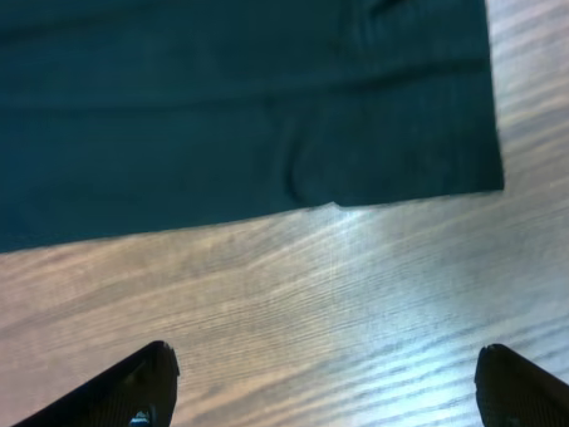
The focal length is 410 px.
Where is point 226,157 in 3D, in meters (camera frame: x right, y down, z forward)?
(-0.033, -0.032, 0.240)

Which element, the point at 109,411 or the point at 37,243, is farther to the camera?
the point at 37,243

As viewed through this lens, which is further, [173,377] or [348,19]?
[348,19]

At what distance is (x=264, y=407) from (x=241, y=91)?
0.663 feet

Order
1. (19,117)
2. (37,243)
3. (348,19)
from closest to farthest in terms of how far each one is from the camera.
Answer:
(348,19), (19,117), (37,243)

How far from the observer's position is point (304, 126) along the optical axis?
0.720 ft

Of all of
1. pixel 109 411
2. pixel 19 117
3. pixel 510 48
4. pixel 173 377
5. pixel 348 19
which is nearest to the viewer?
pixel 109 411

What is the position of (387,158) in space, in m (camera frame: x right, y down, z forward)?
(0.054, -0.028, 0.207)

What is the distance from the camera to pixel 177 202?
0.853 feet

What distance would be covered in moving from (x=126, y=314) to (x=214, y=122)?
154mm

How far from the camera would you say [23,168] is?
0.299 m

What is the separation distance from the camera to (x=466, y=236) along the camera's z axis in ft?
0.660

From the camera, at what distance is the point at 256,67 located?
0.222 m

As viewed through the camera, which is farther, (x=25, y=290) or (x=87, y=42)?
(x=25, y=290)

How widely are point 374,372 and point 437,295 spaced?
6.2cm

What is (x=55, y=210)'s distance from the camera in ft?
0.975

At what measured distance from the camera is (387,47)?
19.6 cm

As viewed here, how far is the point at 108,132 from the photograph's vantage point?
0.266 meters

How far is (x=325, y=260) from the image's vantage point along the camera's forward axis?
233 mm

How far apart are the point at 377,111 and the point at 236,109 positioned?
3.10 inches

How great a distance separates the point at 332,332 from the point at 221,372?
0.087 meters

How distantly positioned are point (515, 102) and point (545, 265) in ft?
0.268

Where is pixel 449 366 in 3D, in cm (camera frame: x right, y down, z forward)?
(9.3, 8.6, 21.9)
